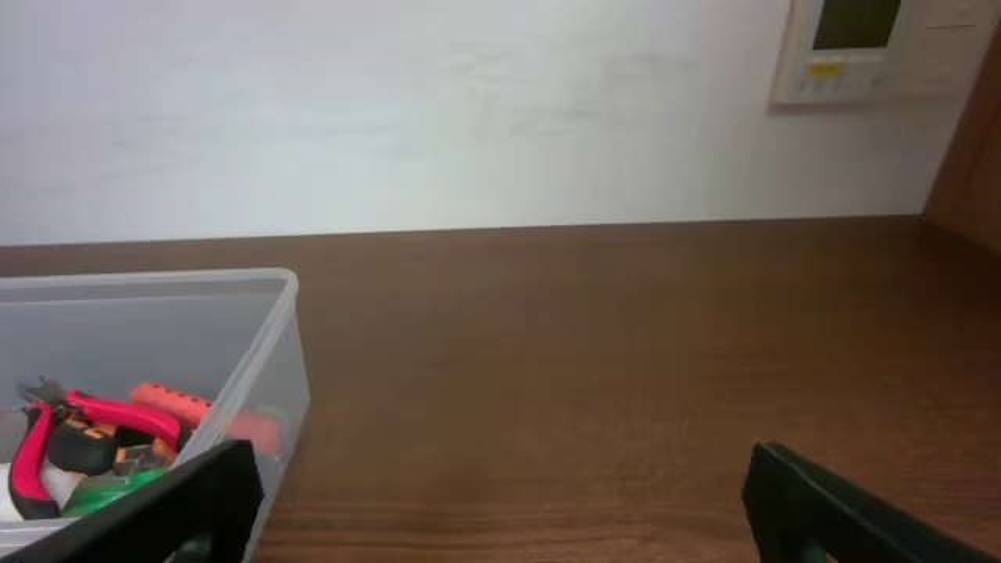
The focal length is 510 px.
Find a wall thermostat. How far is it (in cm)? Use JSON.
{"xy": [846, 33], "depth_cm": 52.7}
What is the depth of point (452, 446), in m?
0.325
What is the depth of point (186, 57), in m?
0.534
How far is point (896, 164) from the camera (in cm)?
60.9
